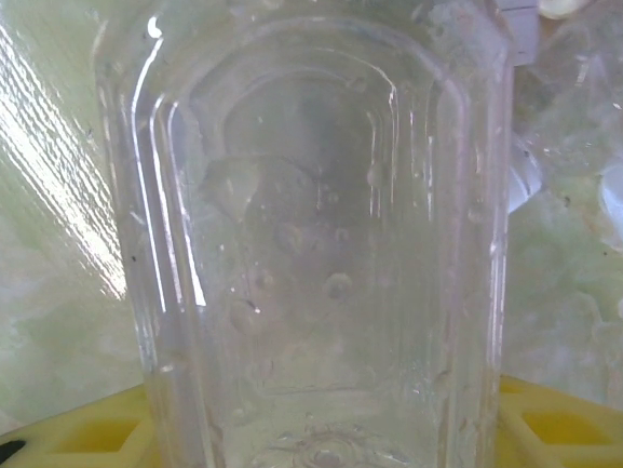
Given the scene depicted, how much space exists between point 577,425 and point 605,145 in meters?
0.162

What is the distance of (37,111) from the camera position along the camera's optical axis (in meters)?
0.141

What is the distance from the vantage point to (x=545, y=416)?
0.221 feet

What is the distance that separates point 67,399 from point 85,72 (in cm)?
12.9

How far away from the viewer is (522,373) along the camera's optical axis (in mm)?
212

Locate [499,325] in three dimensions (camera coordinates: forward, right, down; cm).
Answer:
(19.6, 8.9, 4.3)

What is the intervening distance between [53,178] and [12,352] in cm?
7.2

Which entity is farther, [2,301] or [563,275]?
[563,275]

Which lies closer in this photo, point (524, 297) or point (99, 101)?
point (99, 101)

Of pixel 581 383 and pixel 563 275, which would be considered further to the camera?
pixel 581 383

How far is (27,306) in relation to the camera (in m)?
0.161

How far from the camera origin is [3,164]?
0.475 ft

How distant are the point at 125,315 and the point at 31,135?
73 mm

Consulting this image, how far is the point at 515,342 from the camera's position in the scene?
0.672ft

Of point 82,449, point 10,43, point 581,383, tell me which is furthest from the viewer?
point 581,383

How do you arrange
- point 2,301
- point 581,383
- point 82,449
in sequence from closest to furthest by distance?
point 82,449 < point 2,301 < point 581,383

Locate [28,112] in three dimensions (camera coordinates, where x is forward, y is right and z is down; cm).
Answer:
(14.1, -9.5, -4.0)

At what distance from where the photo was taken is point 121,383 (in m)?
0.176

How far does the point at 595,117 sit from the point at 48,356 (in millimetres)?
247

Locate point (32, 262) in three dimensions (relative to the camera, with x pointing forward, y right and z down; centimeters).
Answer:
(15.6, -10.2, 1.0)

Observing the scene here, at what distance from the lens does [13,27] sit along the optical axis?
133 mm

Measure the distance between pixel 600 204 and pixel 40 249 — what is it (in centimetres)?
23.6

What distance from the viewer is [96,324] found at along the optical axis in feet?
0.548
